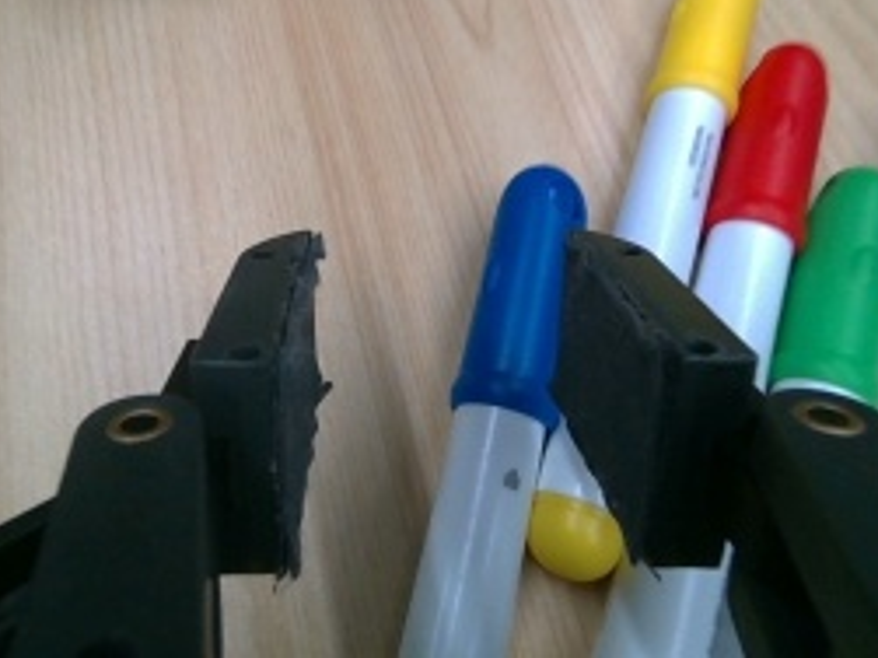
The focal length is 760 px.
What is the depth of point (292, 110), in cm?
15.8
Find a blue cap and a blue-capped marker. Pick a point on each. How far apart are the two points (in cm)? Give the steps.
Blue cap: pixel (508, 362), depth ≈ 12.0 cm
Blue-capped marker: pixel (456, 624), depth ≈ 10.4 cm
Difference in the image plane ≈ 3.5 cm
Depth difference = 12.0 - 10.4 = 1.6 cm
Straight-line distance = √(difference in the image plane² + depth difference²) = √(3.5² + 1.6²) = 3.8 cm
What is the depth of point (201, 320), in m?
0.138
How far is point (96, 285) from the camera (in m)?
0.140
